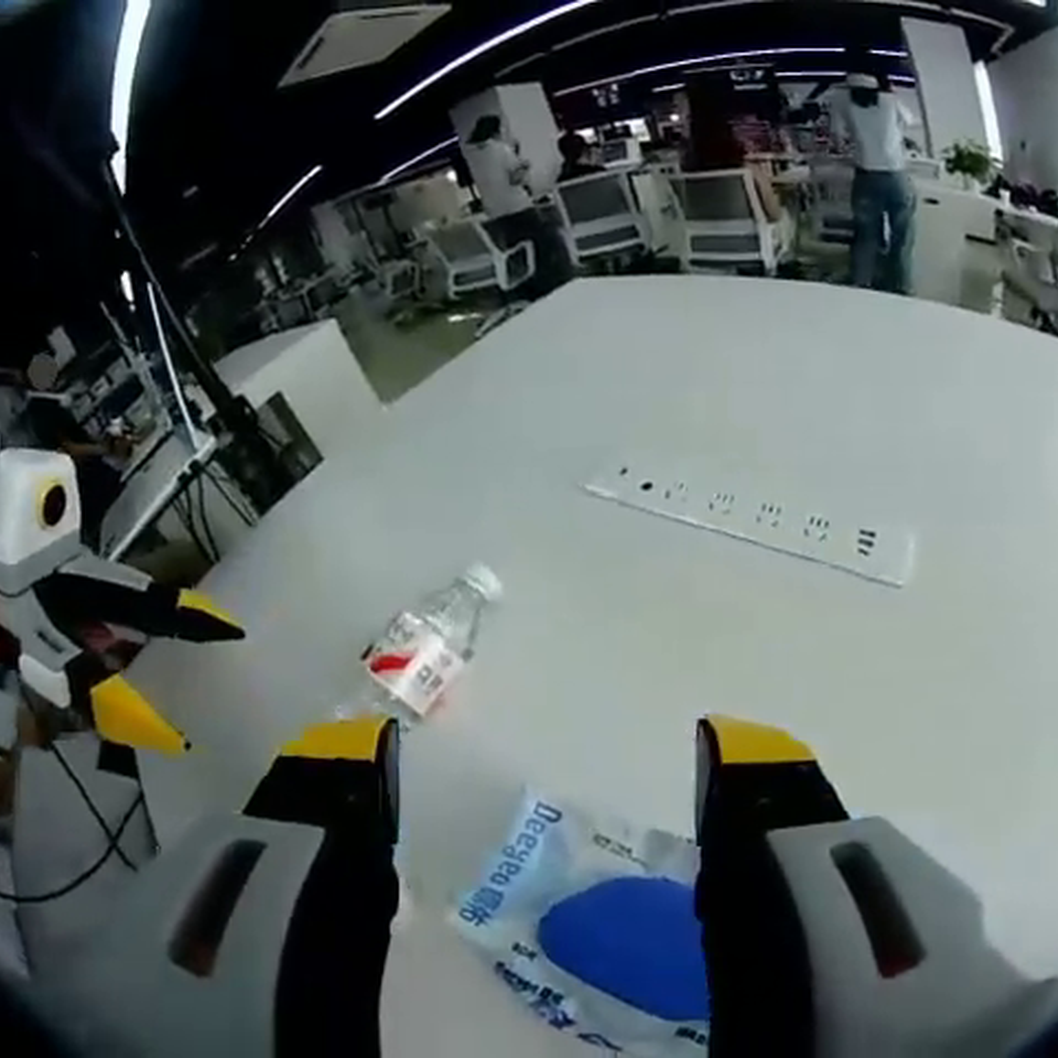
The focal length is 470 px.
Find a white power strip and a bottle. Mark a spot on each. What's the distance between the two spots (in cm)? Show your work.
White power strip: at (867, 549), depth ≈ 28.1 cm
Bottle: at (419, 655), depth ≈ 28.9 cm
Difference in the image plane ≈ 32.8 cm
Depth difference = 28.9 - 28.1 = 0.8 cm
Straight-line distance = √(difference in the image plane² + depth difference²) = √(32.8² + 0.8²) = 32.8 cm
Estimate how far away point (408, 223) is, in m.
4.36
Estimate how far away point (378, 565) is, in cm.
45.0
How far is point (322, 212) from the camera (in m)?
4.08
